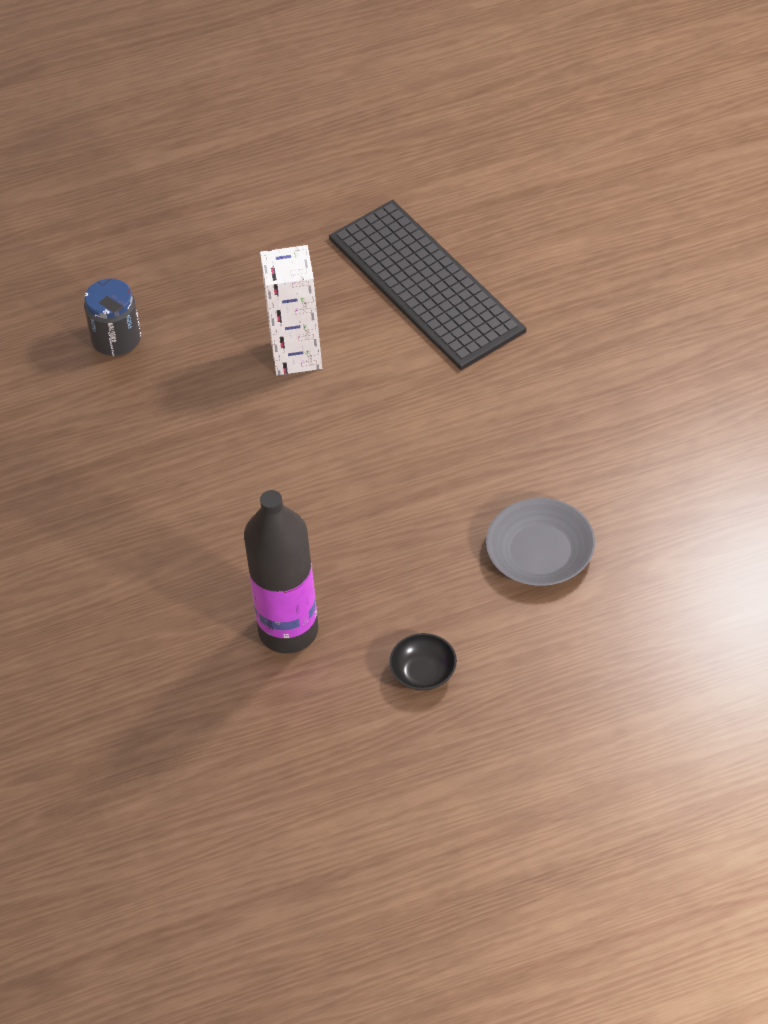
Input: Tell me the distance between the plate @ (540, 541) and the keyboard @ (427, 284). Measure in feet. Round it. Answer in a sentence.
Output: The Euclidean distance from the plate @ (540, 541) to the keyboard @ (427, 284) measures 2 feet.
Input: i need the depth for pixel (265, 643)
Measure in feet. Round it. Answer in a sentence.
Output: The camera's distance to pixel (265, 643) comes out to 12 feet.
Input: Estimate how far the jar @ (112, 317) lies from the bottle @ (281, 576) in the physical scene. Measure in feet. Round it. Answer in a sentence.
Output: The vector from the bottle @ (281, 576) to the jar @ (112, 317) has a length of 2 feet.
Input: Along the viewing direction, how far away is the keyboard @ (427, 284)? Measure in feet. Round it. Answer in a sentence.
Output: The camera sees the keyboard @ (427, 284) at a depth of 13 feet.
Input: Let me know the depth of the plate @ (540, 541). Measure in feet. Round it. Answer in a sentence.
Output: The range from the camera to the plate @ (540, 541) is 12 feet.
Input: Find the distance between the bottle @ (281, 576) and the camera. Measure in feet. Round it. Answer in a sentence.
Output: Measured from the camera, the bottle @ (281, 576) is 11 feet away.
